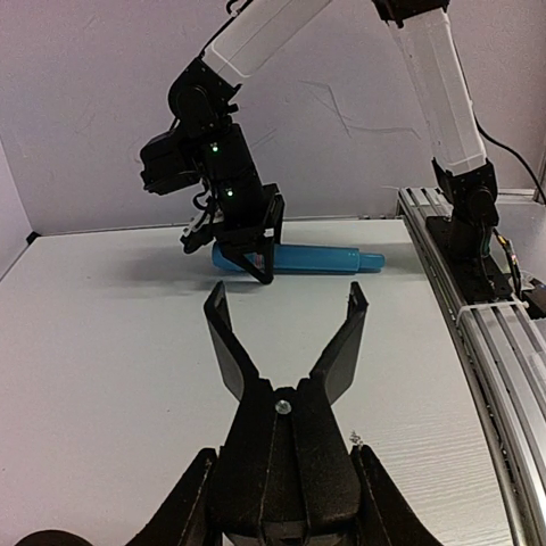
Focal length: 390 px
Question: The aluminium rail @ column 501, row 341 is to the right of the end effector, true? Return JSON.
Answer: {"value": true}

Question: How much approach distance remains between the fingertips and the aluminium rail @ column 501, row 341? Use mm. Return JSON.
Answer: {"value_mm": 256}

